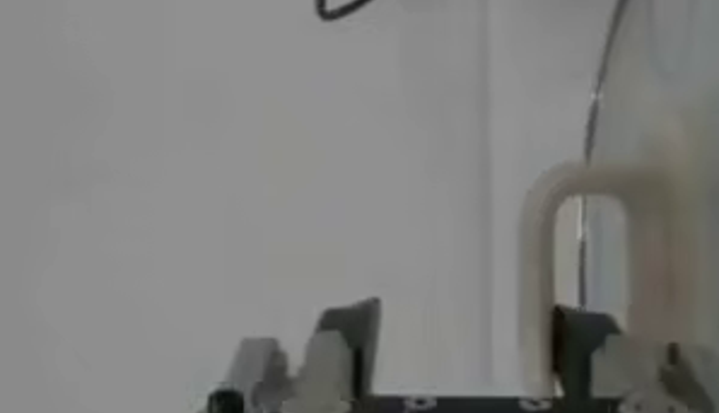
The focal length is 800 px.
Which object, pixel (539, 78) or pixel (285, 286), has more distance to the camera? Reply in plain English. Pixel (285, 286) is more distant.
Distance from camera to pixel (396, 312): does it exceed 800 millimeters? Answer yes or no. No.
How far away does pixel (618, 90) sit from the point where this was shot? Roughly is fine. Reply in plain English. 305 millimeters, roughly.
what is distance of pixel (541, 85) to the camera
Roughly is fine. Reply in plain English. It's about 435 millimeters away.
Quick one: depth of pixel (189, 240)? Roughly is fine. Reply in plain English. Estimated at 590 millimeters.
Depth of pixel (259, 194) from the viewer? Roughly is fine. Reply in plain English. The depth is 589 millimeters.
